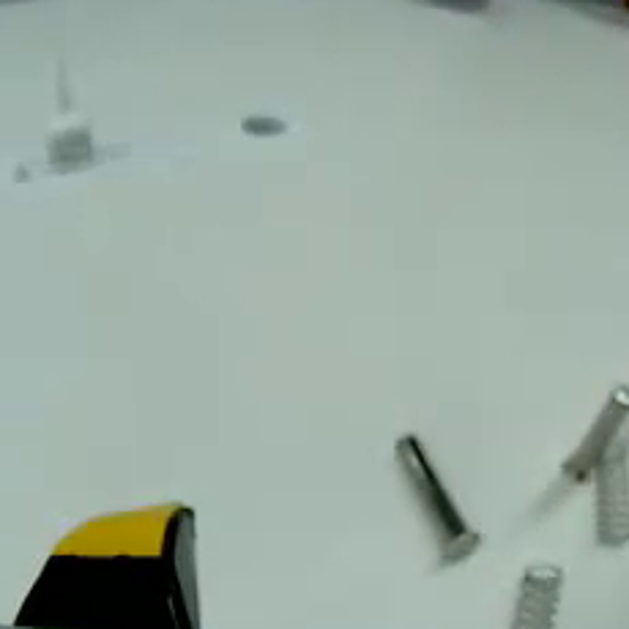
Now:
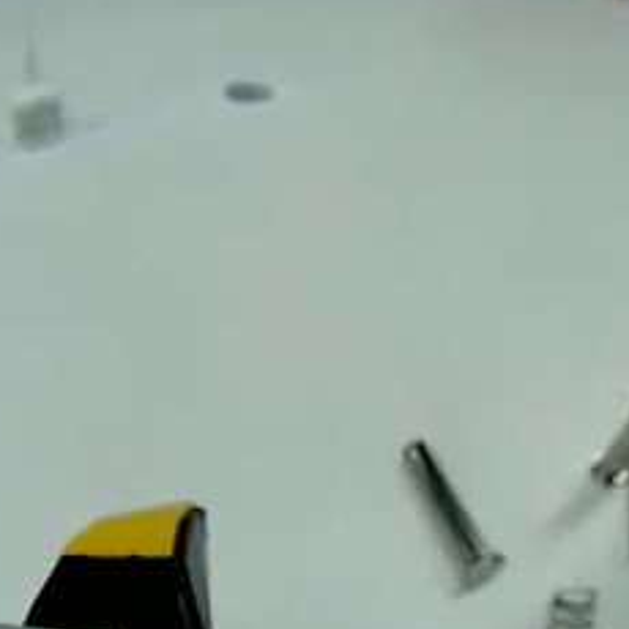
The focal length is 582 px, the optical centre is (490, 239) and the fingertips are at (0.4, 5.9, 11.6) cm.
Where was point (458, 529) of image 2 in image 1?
[443, 510]
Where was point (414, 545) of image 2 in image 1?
[404, 527]
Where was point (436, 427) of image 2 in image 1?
[426, 424]
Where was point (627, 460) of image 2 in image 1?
[595, 460]
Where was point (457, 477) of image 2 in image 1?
[444, 466]
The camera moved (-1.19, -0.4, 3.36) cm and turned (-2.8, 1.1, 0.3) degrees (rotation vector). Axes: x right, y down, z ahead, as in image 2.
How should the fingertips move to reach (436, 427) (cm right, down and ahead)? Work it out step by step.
Match in image 1: (426, 424)
Lens distortion: small
With the camera's turn undone = (426, 424) rotated by (2.8, -1.1, -0.3) degrees = (417, 394)
Disparity in y = 394 - 427 = -33 px
Pixels from centre = 394 - 239 = 155 px
Depth = (focal length * move down - pixels from centre * move ahead) / disparity = (582 * (-0.4) - 155 * 3.36) / (-33) = (-232.8 - 520.8) / (-33) = -753.6 / (-33) = 22.8 cm
Right of the camera ≈ -2.2 cm
Down from the camera ≈ 7.7 cm
From the fingertips = (right, down, depth) - fingertips = (-2.2, 7.7, 22.8) - (0.4, 5.9, 11.6) = (-2.6, 1.8, 11.2) cm
Between the fingers? no
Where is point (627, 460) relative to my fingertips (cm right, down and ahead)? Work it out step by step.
Match in image 1: (595, 460)
Lens distortion: large, but it has little effect on this depth
With the camera's turn undone = (595, 460) rotated by (2.8, -1.1, -0.3) degrees = (583, 427)
Disparity in x = 583 - 627 = -44 px
Pixels from centre = 583 - 490 = 93 px
Depth = (focal length * move right - pixels from centre * move ahead) / disparity = (582 * (-1.19) - 93 * 3.36) / (-44) = (-692.58 - 312.48) / (-44) = -1005.06 / (-44) = 22.8 cm
Right of the camera ≈ 5.8 cm
Down from the camera ≈ 9.3 cm
From the fingertips = (right, down, depth) - fingertips = (5.8, 9.3, 22.8) - (0.4, 5.9, 11.6) = (5.4, 3.4, 11.2) cm
Between the fingers? no
